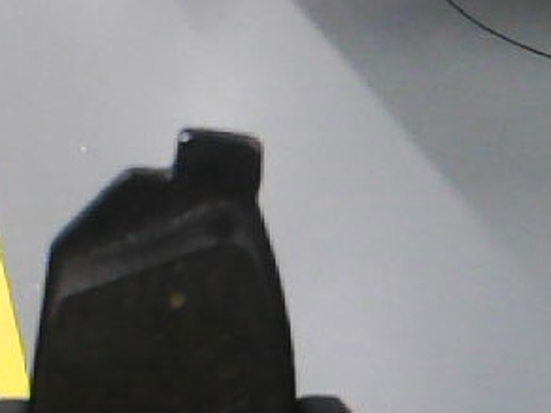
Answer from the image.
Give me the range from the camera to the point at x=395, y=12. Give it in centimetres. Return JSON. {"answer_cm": 279.4}
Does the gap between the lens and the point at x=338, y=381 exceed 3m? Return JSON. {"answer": false}
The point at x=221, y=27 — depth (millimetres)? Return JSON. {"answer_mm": 2565}
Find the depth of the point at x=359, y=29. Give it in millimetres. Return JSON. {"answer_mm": 2665}
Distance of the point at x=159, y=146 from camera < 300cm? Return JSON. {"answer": true}
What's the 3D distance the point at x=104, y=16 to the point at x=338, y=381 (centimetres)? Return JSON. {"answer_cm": 139.8}
